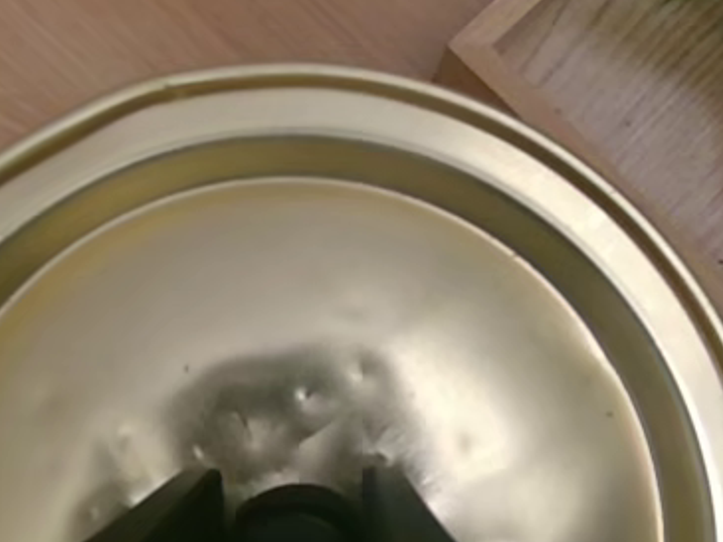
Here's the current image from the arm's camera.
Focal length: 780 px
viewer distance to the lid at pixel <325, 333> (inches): 6
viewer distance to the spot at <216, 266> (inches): 6
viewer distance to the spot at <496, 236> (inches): 6
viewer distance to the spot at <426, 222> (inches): 6
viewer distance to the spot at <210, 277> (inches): 6
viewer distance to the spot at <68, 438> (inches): 5
